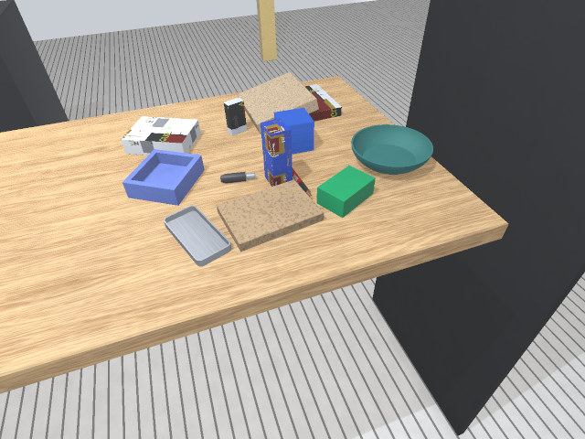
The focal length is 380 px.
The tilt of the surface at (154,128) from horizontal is 0°.
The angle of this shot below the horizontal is 42°.
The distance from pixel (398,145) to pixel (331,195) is 7.6 in.
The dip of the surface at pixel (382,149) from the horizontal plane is 1°.
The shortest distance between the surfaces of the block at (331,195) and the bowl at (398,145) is 0.9 in.
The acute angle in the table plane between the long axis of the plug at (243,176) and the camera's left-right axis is 9°.
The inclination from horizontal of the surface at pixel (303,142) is 90°.
